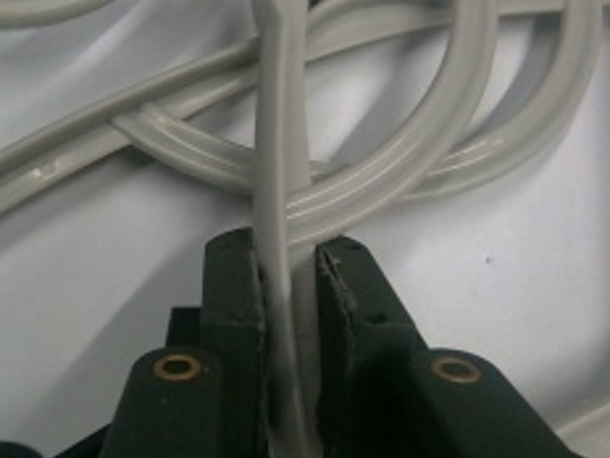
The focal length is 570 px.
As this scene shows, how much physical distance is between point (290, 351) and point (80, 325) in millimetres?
45

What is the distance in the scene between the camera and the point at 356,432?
0.077m

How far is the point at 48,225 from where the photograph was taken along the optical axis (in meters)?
0.110

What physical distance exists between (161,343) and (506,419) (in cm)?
6.6

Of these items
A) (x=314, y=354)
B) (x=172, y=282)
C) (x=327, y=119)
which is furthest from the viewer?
(x=327, y=119)

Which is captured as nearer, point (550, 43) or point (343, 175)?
point (343, 175)

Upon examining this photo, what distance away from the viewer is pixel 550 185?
14.1 cm

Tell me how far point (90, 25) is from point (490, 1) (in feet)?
0.284

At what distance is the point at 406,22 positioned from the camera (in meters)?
0.126

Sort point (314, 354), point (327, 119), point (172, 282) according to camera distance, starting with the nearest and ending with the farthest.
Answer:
point (314, 354)
point (172, 282)
point (327, 119)

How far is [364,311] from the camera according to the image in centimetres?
7.7

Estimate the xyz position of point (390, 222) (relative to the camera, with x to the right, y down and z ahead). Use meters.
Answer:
(0.018, -0.001, 0.128)

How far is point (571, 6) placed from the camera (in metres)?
0.141

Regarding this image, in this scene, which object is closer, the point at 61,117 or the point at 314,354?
the point at 314,354

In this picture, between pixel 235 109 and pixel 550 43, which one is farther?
pixel 550 43

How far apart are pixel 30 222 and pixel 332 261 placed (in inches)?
2.49

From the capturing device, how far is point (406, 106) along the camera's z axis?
14.0cm

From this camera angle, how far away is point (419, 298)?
0.123m

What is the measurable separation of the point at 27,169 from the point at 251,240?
0.050 meters

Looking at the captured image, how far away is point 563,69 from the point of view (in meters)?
0.129

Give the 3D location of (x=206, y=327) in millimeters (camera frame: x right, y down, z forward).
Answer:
(-13, 13, 72)

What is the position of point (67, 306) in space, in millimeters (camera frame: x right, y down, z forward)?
(-46, 15, 106)
